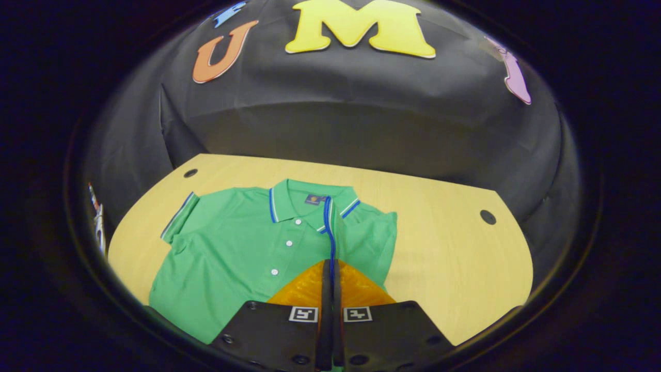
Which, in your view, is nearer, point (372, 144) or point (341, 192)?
point (341, 192)

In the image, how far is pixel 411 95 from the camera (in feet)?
0.905

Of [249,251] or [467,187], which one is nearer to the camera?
[249,251]

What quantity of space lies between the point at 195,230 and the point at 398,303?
32.6cm

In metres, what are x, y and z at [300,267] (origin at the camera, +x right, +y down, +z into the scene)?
(-0.040, 0.112, 0.190)

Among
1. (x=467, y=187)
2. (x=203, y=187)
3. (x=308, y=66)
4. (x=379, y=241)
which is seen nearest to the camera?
(x=379, y=241)

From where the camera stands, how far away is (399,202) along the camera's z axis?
12.70 inches

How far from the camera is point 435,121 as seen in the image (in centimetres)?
29.9

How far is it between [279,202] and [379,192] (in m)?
0.210

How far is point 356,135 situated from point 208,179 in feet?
1.364

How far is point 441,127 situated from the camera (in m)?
0.304

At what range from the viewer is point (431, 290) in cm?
15.3

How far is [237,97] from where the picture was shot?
0.346 m

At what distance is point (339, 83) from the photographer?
0.296 meters

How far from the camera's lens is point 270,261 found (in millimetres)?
195

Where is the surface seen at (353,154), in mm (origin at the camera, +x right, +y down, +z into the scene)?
(58, -104, 413)

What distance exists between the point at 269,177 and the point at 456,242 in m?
0.435
